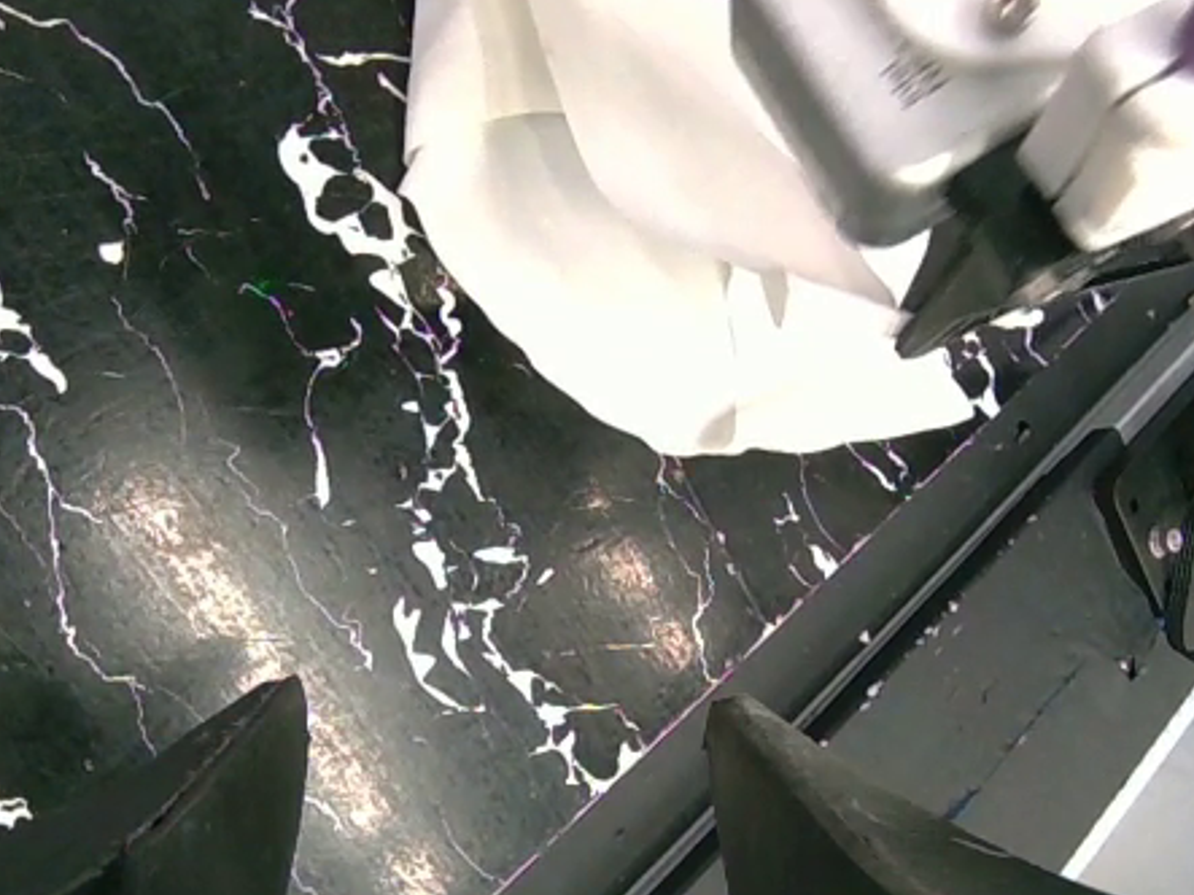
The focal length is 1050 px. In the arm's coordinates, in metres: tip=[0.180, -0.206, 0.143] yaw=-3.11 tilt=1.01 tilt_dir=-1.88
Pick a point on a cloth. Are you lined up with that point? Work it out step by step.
Cloth: pixel (742, 332)
Where the gripper would land if lowered straight down: (267, 673)
Gap right in the image ≈ 0.151 m
Gap up in the image ≈ 0.110 m
Image right, in the arm's axes = (cos(yaw), sin(yaw)) = (cos(-3.11), sin(-3.11)) = (-1.000, -0.032)
Image up, in the arm's axes = (-sin(yaw), cos(yaw)) = (0.032, -1.000)
Move = gap right × image right + gap up × image up = 0.151 × (-1.000, -0.032) + 0.110 × (0.032, -1.000) = (-0.147, -0.115) m
Target = tip + move = (0.180, -0.206) + (-0.147, -0.115) = (0.033, -0.321) m
Distance to move = √((-0.147)² + (-0.115)²) = 0.187 m
Lined up (within 0.02 m)? 0.187 ≥ 0.02, so no
